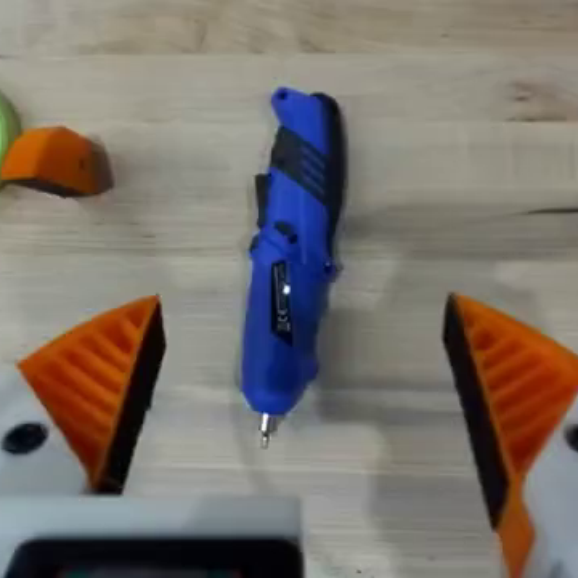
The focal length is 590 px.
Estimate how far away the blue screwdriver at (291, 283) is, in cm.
36.3
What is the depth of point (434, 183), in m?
0.39
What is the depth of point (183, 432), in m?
0.40
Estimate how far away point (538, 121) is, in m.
0.38
